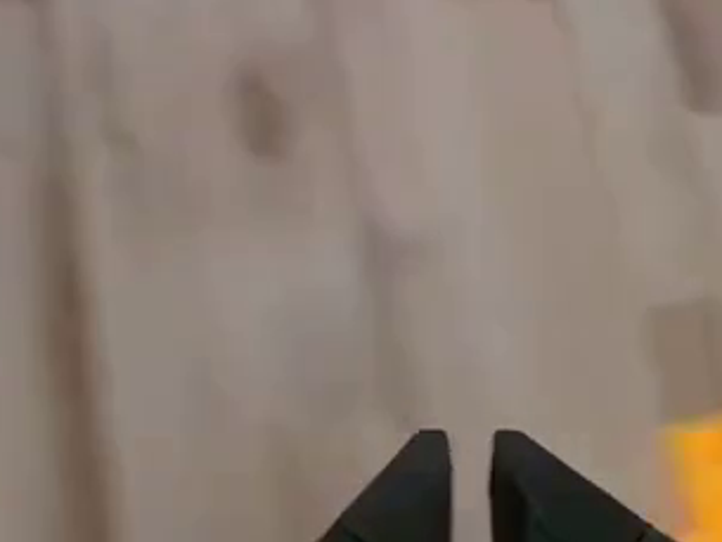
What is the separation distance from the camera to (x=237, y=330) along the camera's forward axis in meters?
0.253

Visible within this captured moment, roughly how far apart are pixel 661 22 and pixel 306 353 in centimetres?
18.7

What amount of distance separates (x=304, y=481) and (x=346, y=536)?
175 millimetres

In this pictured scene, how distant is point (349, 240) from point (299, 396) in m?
0.056

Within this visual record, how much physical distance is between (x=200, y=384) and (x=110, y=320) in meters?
0.036

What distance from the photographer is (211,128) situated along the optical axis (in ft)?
0.894

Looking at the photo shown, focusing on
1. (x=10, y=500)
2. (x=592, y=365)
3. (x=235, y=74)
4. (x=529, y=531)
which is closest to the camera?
(x=529, y=531)

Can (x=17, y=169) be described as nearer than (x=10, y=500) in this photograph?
No

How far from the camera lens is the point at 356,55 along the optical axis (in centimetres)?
28.4

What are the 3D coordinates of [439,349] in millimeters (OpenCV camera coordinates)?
(26, 26, 254)

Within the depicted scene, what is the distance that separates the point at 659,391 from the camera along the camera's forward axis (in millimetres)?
254

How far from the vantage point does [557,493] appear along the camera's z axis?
0.080 metres

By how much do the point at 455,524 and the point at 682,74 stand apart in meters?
0.188

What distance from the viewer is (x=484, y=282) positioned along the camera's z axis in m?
0.262

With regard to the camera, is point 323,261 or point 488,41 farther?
point 488,41

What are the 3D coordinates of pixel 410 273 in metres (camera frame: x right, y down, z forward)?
(0.017, 0.001, 0.261)

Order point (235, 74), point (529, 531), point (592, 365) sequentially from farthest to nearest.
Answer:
1. point (235, 74)
2. point (592, 365)
3. point (529, 531)

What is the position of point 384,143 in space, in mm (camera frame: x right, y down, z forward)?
(9, -44, 275)

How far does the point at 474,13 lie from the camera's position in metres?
0.292

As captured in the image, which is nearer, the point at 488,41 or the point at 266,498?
the point at 266,498

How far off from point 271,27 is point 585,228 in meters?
0.134

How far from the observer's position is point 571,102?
0.284 meters

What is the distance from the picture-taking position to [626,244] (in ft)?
0.883
